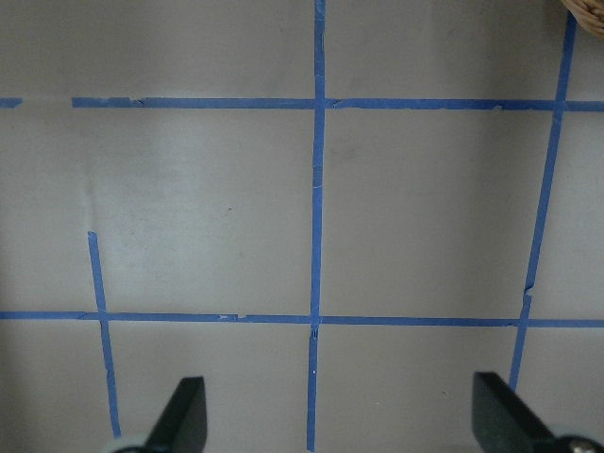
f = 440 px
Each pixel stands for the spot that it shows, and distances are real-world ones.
How much is the distance from point (127, 91) to point (14, 383)? A rough figure will do. Reply in plain English. Answer: I'd say 39 cm.
What distance separates point (127, 91) from the camera? A rough figure will do. Reply in plain English. Answer: Looks like 43 cm.
Is point (137, 433) less than 37 cm from the camera? Answer: no
what's the real distance point (13, 322) to point (62, 210)
A rough figure will do. Reply in plain English. Answer: Close to 16 cm.
Hey, which is nearer the camera, point (14, 383) or point (268, 131)? Reply in plain English. Answer: Point (268, 131) is the nearer one.
Estimate the true distance between point (137, 433) and point (352, 108). A rough figure will do. Reply in plain English. Answer: approx 47 cm
What is the depth value of point (13, 322)? A rough figure will do. Reply in plain English. Answer: Somewhere near 51 cm.
Depth to point (352, 108), please. A rough figure will do. Reply in plain English. Answer: I'd say 43 cm.
